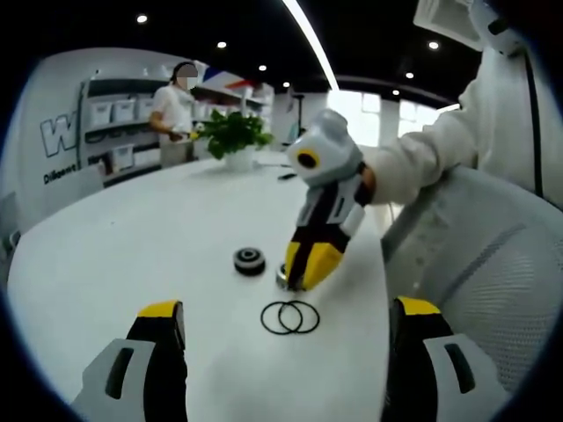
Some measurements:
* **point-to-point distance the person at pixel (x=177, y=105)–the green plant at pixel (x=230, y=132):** 905 mm
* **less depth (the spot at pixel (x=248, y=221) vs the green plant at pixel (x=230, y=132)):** the spot at pixel (x=248, y=221)
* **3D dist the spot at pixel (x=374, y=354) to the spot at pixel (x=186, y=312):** 199 mm
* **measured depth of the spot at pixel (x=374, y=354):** 128 mm
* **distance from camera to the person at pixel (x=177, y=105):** 1132 mm
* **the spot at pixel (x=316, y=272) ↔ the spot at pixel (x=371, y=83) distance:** 5106 mm
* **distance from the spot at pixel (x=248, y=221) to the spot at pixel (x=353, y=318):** 273 mm
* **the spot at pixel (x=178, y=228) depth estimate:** 334 mm
